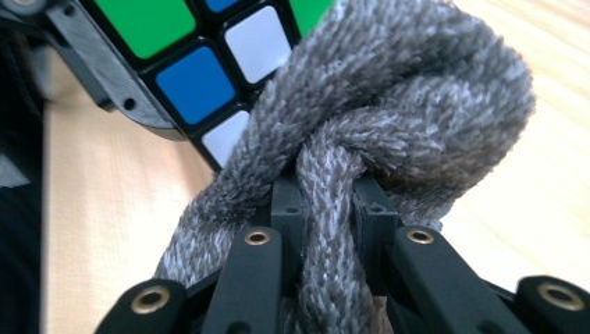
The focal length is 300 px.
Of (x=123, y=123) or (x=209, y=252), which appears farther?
(x=123, y=123)

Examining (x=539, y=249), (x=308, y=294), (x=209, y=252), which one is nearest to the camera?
(x=308, y=294)

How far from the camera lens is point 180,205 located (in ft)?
0.589

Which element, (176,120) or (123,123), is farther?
(123,123)

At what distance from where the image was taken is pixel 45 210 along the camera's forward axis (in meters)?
0.181

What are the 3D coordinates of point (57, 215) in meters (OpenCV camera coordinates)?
(-0.141, 0.029, 0.178)

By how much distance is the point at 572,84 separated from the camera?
22.8 centimetres

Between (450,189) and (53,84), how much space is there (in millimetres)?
309

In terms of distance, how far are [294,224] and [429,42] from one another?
5.5 centimetres

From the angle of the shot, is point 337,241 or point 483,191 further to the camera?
point 483,191

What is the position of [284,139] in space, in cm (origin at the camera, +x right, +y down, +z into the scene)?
(-0.3, -0.7, 8.2)

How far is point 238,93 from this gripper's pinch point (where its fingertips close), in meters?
0.048

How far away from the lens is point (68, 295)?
151 mm

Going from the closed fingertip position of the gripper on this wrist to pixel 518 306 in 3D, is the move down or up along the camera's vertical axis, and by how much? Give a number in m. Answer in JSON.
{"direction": "down", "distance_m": 0.019}

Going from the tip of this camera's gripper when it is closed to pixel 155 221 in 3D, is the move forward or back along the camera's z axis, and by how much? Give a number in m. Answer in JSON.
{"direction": "forward", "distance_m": 0.061}

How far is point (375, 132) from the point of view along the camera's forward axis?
0.255 feet

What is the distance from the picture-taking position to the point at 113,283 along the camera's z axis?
0.154 m

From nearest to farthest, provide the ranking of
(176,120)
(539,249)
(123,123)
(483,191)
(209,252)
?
(209,252)
(176,120)
(539,249)
(483,191)
(123,123)

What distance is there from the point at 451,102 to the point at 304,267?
54mm

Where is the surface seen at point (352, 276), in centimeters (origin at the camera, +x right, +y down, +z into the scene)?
(1.3, 2.4, 6.7)

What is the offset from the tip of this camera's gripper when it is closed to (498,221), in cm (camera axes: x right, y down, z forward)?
(10.4, 2.4, 5.3)

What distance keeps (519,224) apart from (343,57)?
0.154 m

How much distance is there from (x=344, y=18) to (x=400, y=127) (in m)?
0.030

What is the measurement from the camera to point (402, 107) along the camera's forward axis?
7.8 cm

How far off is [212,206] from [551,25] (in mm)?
347

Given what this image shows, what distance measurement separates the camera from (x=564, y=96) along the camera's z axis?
220mm

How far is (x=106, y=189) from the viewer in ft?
0.617
